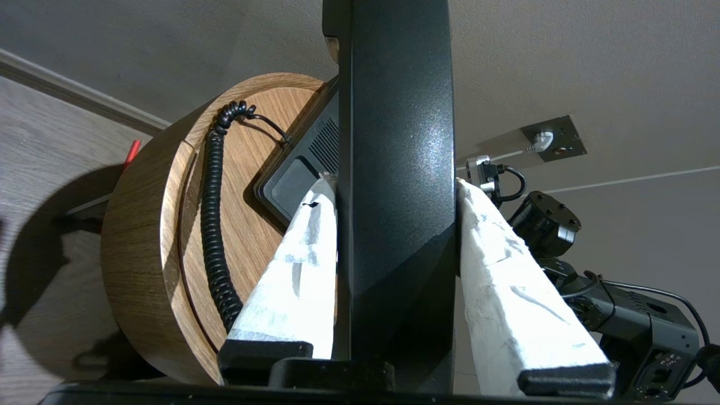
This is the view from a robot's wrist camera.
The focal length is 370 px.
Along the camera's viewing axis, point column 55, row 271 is 74.3 centimeters out.
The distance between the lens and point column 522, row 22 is 49.7 centimeters.
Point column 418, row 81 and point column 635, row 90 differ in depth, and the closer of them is point column 418, row 81.
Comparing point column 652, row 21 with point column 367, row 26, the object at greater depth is point column 652, row 21.
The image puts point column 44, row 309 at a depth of 72.4 centimeters.
